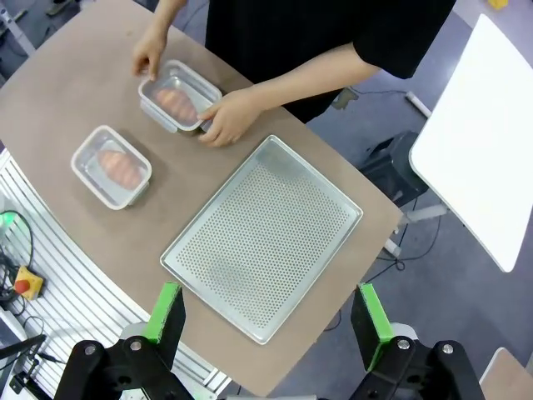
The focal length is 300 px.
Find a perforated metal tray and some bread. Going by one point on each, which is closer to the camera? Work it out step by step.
Perforated metal tray: at (261, 241), depth ≈ 68.8 cm
Bread: at (119, 166), depth ≈ 62.3 cm
Compare the depths: 62.3 < 68.8
Closer to the camera: bread
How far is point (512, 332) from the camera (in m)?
1.762
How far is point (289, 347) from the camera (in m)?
0.659
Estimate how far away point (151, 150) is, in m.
0.686
